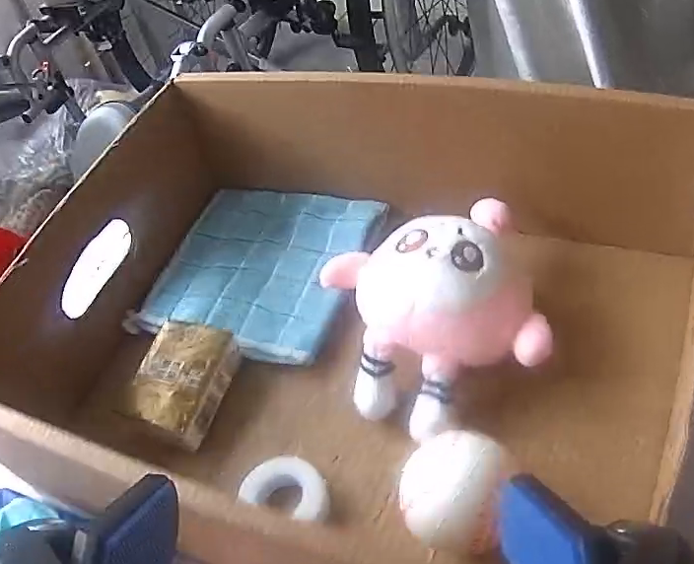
Of point (x=680, y=343) and point (x=188, y=329), the one with the larger depth is point (x=188, y=329).
A straight line from point (x=680, y=343) to point (x=614, y=440) would be 3.0 inches long.
From the viewpoint of this photo, point (x=614, y=440) is 14.5 inches away.
